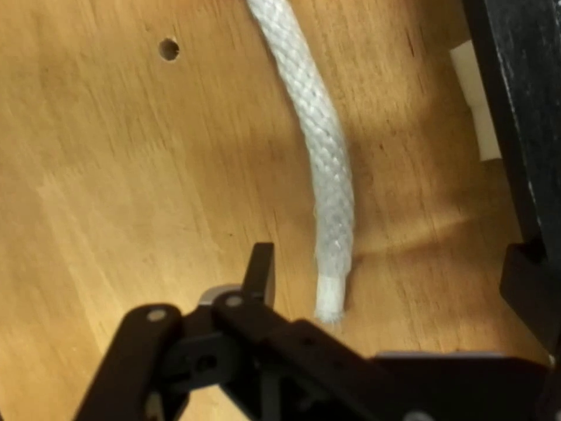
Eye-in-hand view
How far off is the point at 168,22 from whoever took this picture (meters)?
0.200 metres
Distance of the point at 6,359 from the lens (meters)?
0.241 metres
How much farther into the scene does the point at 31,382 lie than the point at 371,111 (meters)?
0.045 metres
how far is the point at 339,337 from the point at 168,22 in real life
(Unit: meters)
0.173 metres
